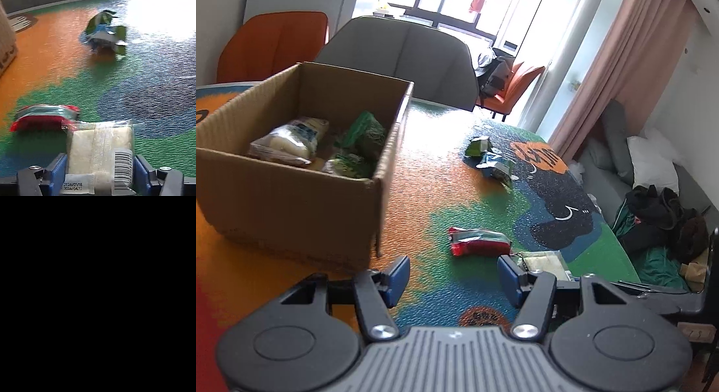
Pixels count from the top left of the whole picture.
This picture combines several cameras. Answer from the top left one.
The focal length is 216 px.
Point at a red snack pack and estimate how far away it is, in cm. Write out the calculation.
Location: (45, 117)
Edges: (43, 103), (45, 129)
Apparent size = √((45 - 43)² + (129 - 103)²) = 26 px
Real size ≈ 2.5 cm
Depth = focal length × real size / apparent size = 216 × 2.5 / 26 = 20.8 cm
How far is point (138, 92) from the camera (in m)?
0.23
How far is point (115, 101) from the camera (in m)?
0.22
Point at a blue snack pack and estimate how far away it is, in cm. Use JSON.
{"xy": [106, 34], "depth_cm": 27.2}
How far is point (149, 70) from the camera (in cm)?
24.9
